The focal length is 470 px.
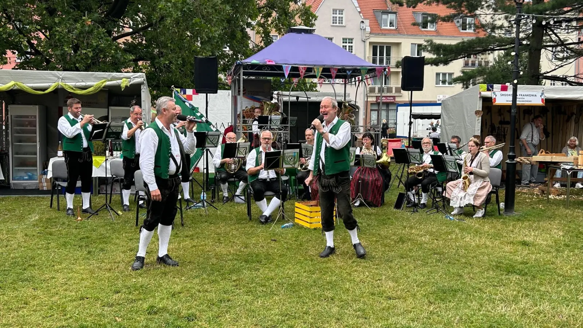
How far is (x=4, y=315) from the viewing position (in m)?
3.46

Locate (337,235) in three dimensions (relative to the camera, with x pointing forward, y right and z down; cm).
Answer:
(603, 60, 92)

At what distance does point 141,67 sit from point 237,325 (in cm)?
1294

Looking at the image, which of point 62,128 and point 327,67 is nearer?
point 62,128

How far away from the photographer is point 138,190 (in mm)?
6840

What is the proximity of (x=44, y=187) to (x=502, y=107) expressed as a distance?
11.4m

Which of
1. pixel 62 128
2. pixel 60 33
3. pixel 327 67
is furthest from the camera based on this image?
pixel 60 33

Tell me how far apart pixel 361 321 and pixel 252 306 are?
868 millimetres

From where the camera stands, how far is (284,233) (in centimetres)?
619

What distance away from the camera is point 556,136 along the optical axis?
1235cm

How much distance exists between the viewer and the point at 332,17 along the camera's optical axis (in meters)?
33.6

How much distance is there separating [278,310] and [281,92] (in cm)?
1070

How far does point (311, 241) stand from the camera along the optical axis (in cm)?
579

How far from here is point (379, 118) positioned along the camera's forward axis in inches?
411

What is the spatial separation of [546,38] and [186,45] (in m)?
10.7

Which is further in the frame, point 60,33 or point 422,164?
point 60,33

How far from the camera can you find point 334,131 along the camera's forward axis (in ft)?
15.4

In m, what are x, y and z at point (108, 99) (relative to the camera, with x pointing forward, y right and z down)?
(11.13, -4.35, -1.53)

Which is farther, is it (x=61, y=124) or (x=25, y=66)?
(x=25, y=66)

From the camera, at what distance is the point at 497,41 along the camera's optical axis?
44.0ft

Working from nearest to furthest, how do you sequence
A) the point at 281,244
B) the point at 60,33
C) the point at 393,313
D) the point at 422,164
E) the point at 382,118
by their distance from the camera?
the point at 393,313 < the point at 281,244 < the point at 422,164 < the point at 60,33 < the point at 382,118

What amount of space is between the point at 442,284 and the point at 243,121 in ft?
26.8

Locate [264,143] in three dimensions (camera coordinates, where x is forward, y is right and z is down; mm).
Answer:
(6957, -404, -312)
